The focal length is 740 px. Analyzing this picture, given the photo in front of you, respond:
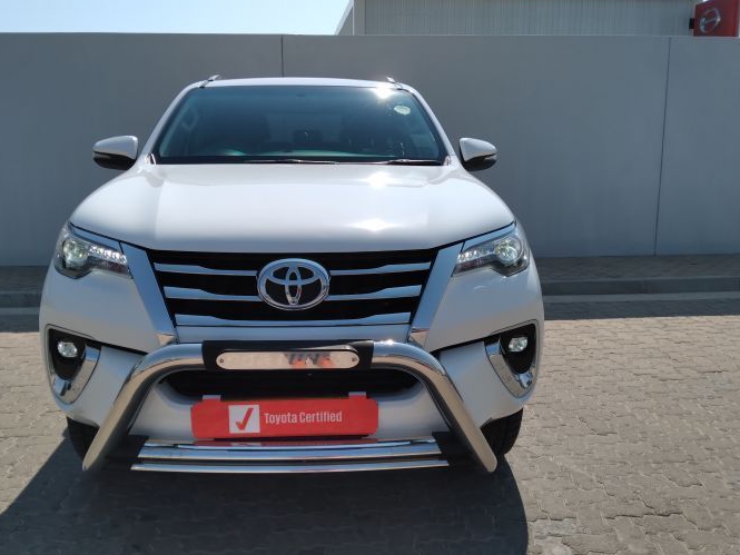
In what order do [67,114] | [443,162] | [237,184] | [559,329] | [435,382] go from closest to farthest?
[435,382], [237,184], [443,162], [559,329], [67,114]

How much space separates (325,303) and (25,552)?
4.67 feet

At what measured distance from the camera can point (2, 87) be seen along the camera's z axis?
7827mm

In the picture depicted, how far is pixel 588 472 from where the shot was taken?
337 cm

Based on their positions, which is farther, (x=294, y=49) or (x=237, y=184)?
(x=294, y=49)

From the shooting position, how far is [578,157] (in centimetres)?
852

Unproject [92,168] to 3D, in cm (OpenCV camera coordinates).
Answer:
(-302, -119, 795)

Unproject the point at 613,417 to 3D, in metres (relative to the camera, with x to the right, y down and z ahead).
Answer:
(1.32, 0.76, 4.06)

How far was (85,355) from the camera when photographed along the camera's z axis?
2.56 metres

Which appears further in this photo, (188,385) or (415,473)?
(415,473)

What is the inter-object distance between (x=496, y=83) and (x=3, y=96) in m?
5.37

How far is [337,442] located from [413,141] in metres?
1.98

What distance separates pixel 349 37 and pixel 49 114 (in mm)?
3362

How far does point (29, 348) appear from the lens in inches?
209

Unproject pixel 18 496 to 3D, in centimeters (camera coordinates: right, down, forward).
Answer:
(-148, 92, 304)

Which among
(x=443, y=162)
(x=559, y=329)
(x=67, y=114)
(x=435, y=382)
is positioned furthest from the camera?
(x=67, y=114)

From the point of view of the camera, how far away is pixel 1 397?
4265 mm

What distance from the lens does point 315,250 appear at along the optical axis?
8.29ft

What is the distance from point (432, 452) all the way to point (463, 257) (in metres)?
0.69

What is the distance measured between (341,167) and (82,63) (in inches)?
222

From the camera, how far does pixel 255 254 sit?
2509 mm

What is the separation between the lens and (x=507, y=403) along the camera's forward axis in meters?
2.68
